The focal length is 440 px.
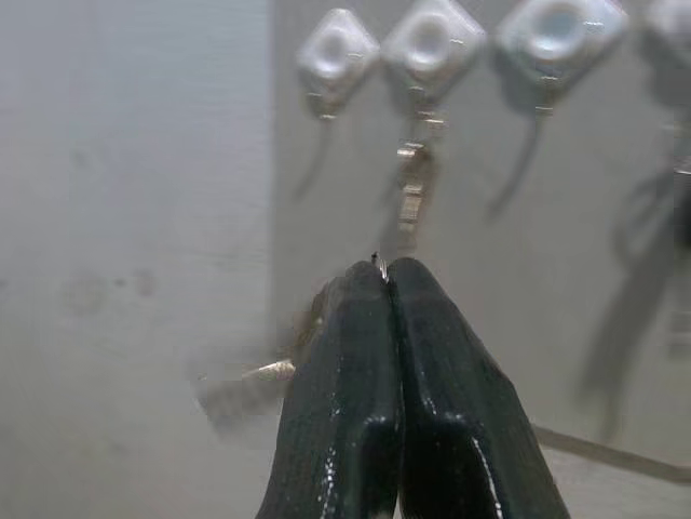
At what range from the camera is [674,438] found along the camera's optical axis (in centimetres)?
20.2

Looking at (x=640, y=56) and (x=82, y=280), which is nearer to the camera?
(x=640, y=56)

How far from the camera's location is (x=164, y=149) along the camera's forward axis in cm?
34.9

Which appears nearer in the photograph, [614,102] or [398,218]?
[614,102]

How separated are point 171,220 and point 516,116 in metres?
0.272

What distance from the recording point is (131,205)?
380mm

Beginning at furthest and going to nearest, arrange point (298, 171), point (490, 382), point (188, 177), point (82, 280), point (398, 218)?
point (82, 280)
point (188, 177)
point (298, 171)
point (398, 218)
point (490, 382)

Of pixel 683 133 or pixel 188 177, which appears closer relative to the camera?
pixel 683 133

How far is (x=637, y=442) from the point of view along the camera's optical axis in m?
0.210

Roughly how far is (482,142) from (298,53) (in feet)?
0.428

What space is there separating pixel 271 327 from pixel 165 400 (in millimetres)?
155

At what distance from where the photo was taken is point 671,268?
7.54 inches

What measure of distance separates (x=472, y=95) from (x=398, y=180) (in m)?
0.058

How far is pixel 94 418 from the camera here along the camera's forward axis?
456mm

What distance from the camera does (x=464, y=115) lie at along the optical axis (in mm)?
227

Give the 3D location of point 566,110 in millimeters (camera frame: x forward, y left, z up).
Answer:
(204, -103, 67)

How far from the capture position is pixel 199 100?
0.323 m

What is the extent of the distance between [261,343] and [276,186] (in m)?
0.117

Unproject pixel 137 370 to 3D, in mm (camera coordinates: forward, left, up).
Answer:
(408, 196, -110)

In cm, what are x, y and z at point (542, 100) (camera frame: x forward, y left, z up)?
(20.8, -9.4, 7.4)

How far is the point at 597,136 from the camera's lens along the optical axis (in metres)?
0.199

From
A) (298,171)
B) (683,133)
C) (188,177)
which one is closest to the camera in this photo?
(683,133)

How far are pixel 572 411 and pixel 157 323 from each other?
1.072 feet
